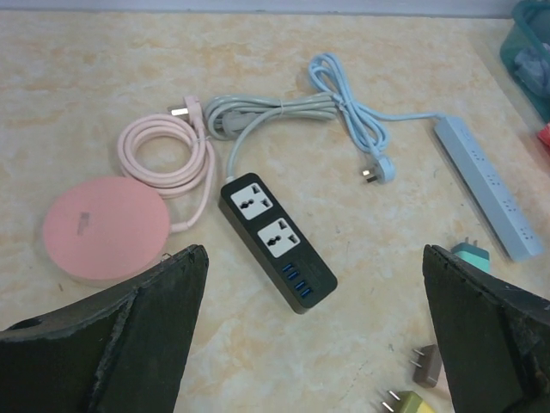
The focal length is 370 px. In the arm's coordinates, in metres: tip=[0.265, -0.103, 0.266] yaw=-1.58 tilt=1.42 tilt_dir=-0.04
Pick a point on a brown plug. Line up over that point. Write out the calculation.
Brown plug: pixel (429, 366)
Where the gripper would land: (252, 357)
Offset right in the image ≈ 0.178 m
Offset up in the image ≈ -0.003 m
Image right, in the arm's axes = (cos(yaw), sin(yaw)) = (cos(-1.58), sin(-1.58)) = (-0.009, -1.000)
Image up, in the arm's axes = (-sin(yaw), cos(yaw)) = (1.000, -0.009)
Move = offset right × image right + offset up × image up = 0.178 × (-0.009, -1.000) + (-0.003) × (1.000, -0.009) = (-0.005, -0.178) m
Target = tip + move = (0.265, -0.103) + (-0.005, -0.178) = (0.260, -0.281) m
Distance to move = √((-0.005)² + (-0.178)²) = 0.178 m
Lined up before the move (within 0.02 m)? 0.178 ≥ 0.02, so no
